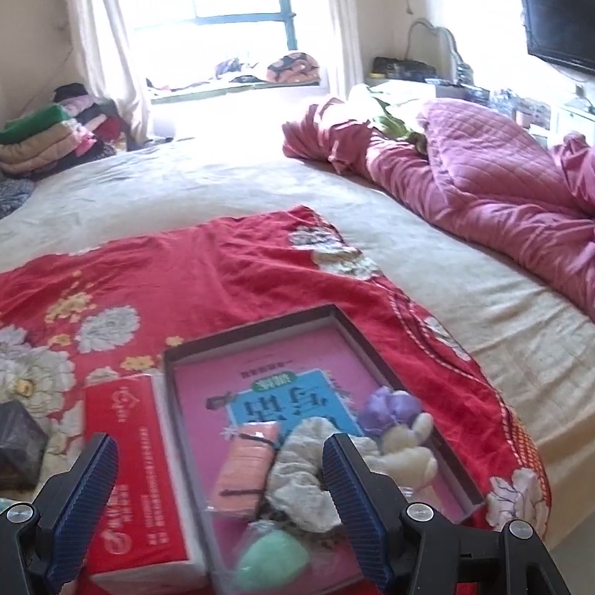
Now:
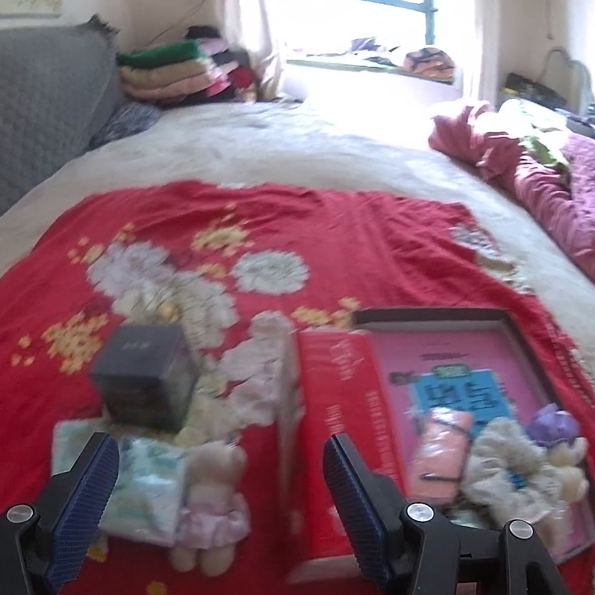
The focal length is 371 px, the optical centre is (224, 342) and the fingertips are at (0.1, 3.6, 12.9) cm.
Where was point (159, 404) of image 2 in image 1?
[9, 469]
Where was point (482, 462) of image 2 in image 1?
[282, 469]
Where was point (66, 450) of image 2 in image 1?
out of view
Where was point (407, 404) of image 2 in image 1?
[224, 425]
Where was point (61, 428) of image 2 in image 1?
out of view
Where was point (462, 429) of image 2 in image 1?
[265, 439]
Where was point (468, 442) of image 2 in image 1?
[274, 450]
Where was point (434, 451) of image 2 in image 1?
[234, 467]
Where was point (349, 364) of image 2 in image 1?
[125, 408]
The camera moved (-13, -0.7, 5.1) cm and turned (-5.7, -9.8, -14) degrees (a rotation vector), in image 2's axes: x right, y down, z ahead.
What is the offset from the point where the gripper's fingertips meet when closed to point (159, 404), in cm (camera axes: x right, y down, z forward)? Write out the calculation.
In image 1: (9, 469)
Lens distortion: too large to triangulate
Depth ~ 32.3 cm
Right of the camera ~ -5.8 cm
Down from the camera ~ 5.6 cm
Offset = (right, down, depth) - fingertips = (-5.8, 5.6, 32.3) - (0.1, 3.6, 12.9) = (-5.9, 2.0, 19.4) cm
If I closed now, would that point be between the fingertips? no
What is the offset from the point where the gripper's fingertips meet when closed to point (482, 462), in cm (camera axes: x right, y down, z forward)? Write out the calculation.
In image 1: (282, 469)
Lens distortion: too large to triangulate
Depth ~ 22.5 cm
Right of the camera ~ 20.1 cm
Down from the camera ~ 9.4 cm
Offset = (right, down, depth) - fingertips = (20.1, 9.4, 22.5) - (0.1, 3.6, 12.9) = (20.0, 5.8, 9.6) cm
If I closed now, would that point be between the fingertips? no
